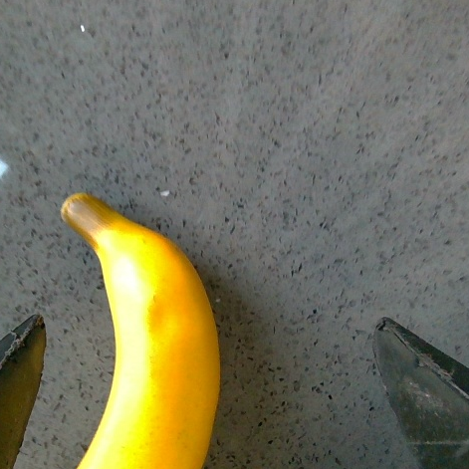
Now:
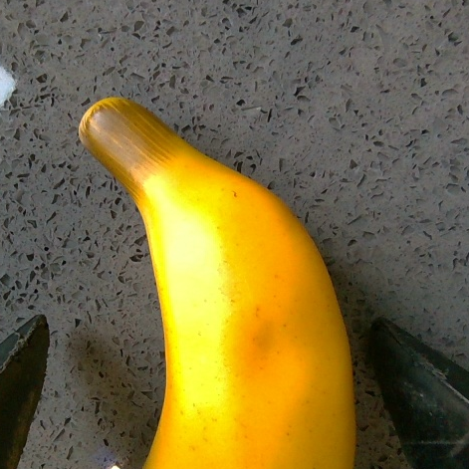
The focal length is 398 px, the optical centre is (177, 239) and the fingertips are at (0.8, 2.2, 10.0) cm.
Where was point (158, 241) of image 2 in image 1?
[106, 270]
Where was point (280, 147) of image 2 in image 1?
[182, 213]
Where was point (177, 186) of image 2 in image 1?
[115, 239]
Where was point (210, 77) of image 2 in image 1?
[139, 175]
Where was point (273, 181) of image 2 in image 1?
[180, 233]
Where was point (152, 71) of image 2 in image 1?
[104, 174]
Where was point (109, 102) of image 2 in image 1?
[77, 196]
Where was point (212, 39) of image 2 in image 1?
[138, 153]
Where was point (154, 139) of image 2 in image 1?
[102, 215]
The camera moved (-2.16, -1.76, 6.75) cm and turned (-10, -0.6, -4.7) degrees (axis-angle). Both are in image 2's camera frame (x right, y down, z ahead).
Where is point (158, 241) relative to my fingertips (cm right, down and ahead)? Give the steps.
Same point in image 1: (106, 270)
Lens distortion: small
Without the rotation = (106, 270) rotated by (10, 0.6, 4.7) degrees = (111, 195)
Shift in x = 111 − 158 = -47 px
Pixels from centre = 111 − 177 = -66 px
Depth = (focal length × move right − pixels from centre × move ahead) ÷ shift = (398 × (-2.16) − (-66) × 6.75) ÷ (-47) = (-859.68 − (-445.5)) ÷ (-47) = -414.18 ÷ (-47) = 8.8 cm
Right of the camera = (x − centre x) × depth ÷ focal length = (158 − 177) × 8.8 ÷ 398 = -0.4 cm
Down from the camera = (y − centre y) × depth ÷ focal length = (241 − 239) × 8.8 ÷ 398 = 0.0 cm
From the fingertips = (right, down, depth) − fingertips = (-0.4, 0.0, 8.8) − (0.8, 2.2, 10.0) = (-1.2, -2.2, -1.2) cm
Between the fingers? no
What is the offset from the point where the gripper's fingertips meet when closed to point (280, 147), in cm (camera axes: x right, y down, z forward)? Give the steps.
Same point in image 1: (182, 213)
Lens distortion: small
Without the rotation = (182, 213) rotated by (10, 0.6, 4.7) degrees = (191, 142)
Shift in x = 191 − 280 = -89 px
Pixels from centre = 191 − 177 = 14 px
Depth = (focal length × move right − pixels from centre × move ahead) ÷ shift = (398 × (-2.16) − 14 × 6.75) ÷ (-89) = (-859.68 − 94.5) ÷ (-89) = -954.18 ÷ (-89) = 10.7 cm
Right of the camera = (x − centre x) × depth ÷ focal length = (280 − 177) × 10.7 ÷ 398 = 2.8 cm
Down from the camera = (y − centre y) × depth ÷ focal length = (147 − 239) × 10.7 ÷ 398 = -2.5 cm
From the fingertips = (right, down, depth) − fingertips = (2.8, -2.5, 10.7) − (0.8, 2.2, 10.0) = (2.0, -4.7, 0.7) cm
Between the fingers? no
